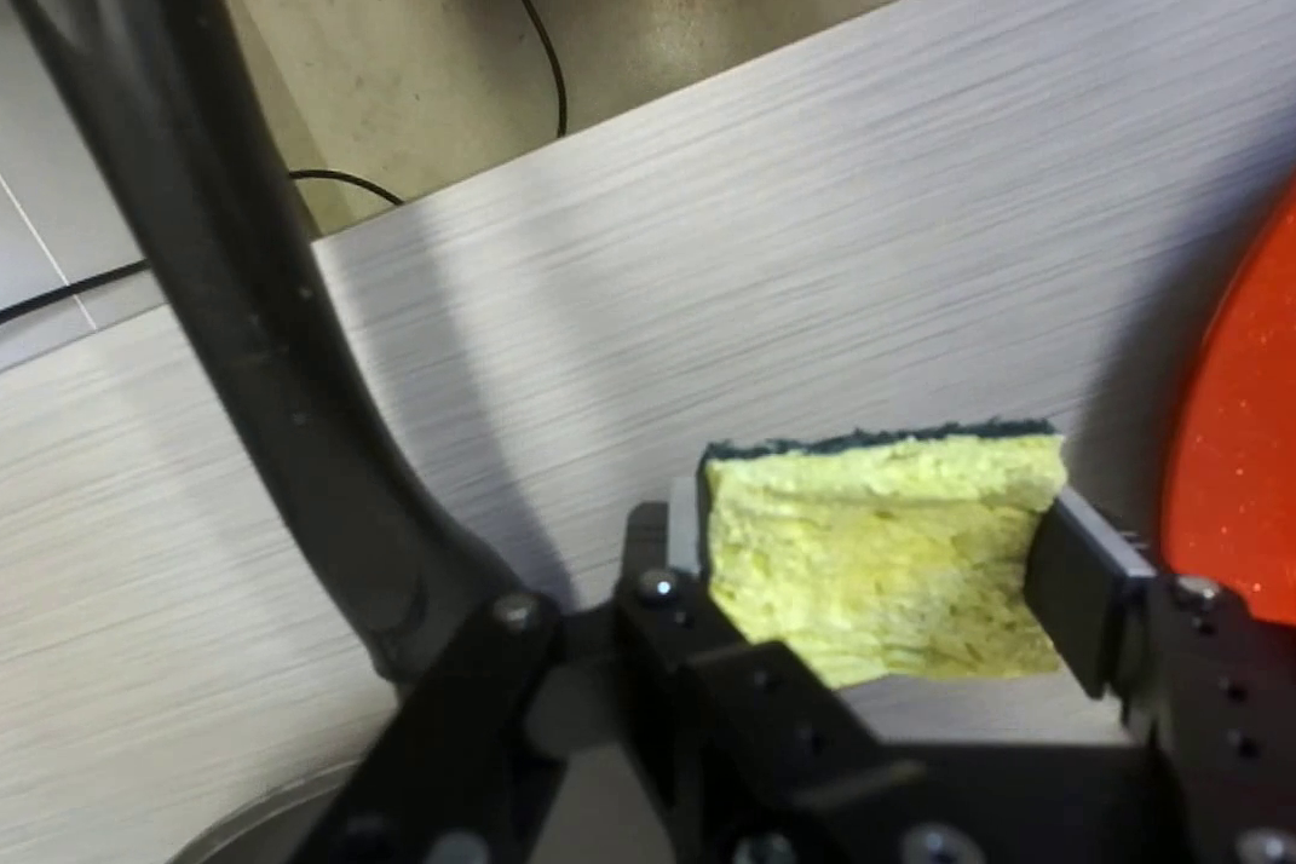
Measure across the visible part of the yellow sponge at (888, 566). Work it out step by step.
True span ≈ 4.4 cm
Endpoints: (881, 436), (895, 673)
Span in pixels = √((895 − 881)² + (673 − 436)²) = 237 px
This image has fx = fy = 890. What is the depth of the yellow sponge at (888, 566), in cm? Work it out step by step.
Depth = focal length × true span ÷ span in pixels = 890 × 4.4 ÷ 237 = 16.5 cm
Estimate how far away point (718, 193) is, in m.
0.221
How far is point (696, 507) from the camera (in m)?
0.150
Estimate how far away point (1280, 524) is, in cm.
22.3
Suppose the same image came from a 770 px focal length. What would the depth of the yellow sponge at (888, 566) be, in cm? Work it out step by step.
Depth = focal length × true span ÷ span in pixels = 770 × 4.4 ÷ 237 = 14.3 cm
